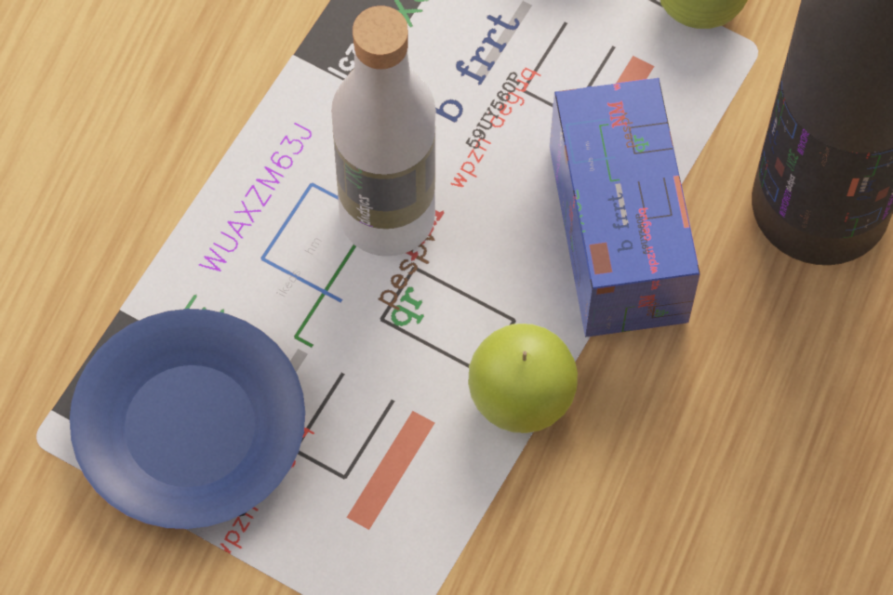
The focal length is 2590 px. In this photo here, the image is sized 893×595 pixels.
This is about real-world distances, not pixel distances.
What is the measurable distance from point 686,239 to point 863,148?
127 millimetres

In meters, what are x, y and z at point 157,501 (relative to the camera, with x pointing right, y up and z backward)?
(-0.170, -0.120, -1.525)

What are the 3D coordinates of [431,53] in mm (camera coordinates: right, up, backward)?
(-10, 157, -1659)

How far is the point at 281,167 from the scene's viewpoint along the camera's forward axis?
1.626m

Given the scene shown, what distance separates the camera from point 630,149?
1.549 m

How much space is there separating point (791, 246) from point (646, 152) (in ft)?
0.383

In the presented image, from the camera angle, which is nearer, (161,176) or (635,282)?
(635,282)

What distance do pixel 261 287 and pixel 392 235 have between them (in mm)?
88

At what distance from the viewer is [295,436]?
5.036 feet

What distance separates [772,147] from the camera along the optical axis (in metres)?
1.528

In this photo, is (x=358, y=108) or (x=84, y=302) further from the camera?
(x=84, y=302)

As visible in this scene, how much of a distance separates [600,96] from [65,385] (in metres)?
0.368

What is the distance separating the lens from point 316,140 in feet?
5.361

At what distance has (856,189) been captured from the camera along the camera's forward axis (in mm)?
1503

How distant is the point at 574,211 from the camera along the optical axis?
1.546 m

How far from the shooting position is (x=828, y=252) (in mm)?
1585
